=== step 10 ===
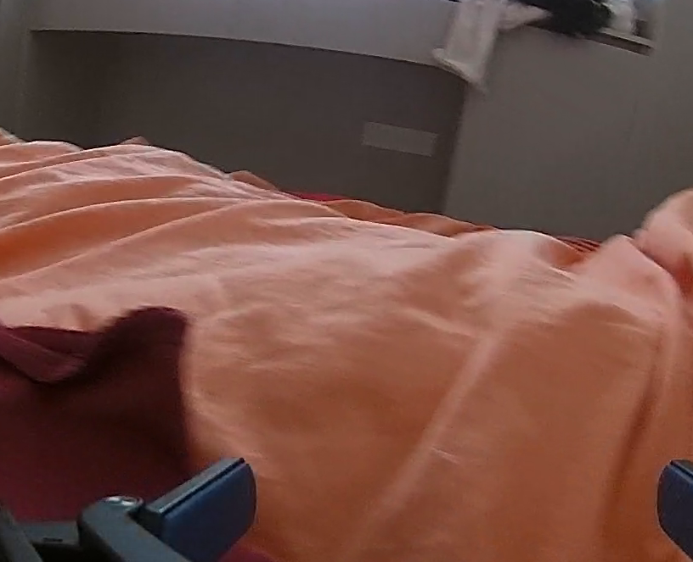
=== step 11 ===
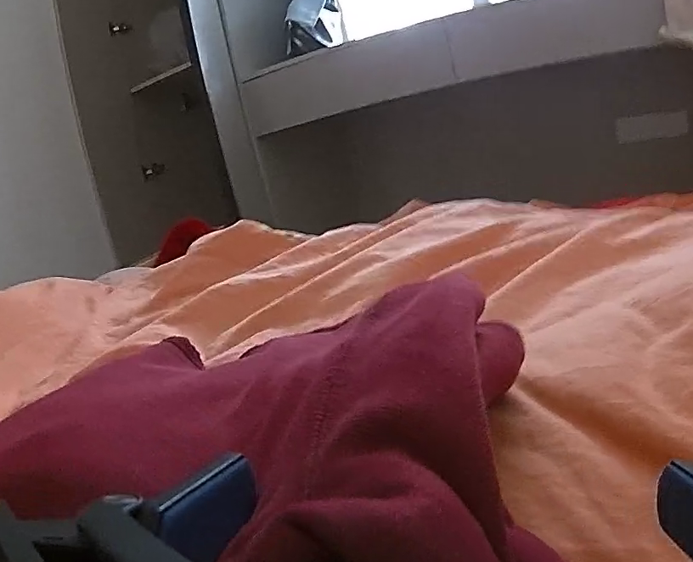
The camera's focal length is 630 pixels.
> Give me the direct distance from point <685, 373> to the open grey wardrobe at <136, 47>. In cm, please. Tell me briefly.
Roughly 243.8 cm in a straight line.
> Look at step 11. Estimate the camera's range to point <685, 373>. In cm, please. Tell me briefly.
It's 23.4 cm away.
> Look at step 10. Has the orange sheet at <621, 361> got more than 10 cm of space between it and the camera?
Yes
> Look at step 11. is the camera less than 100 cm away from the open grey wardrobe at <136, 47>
No
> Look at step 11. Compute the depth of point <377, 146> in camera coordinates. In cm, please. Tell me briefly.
Maybe 239.7 cm.
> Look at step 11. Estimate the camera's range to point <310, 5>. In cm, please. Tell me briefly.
Somewhere near 204.1 cm.
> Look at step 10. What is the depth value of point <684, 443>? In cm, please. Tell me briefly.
21.9 cm, roughly.
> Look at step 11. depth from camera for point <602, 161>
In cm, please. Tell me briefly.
Somewhere near 205.7 cm.
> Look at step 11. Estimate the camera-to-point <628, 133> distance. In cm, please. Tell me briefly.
I'd say 198.5 cm.
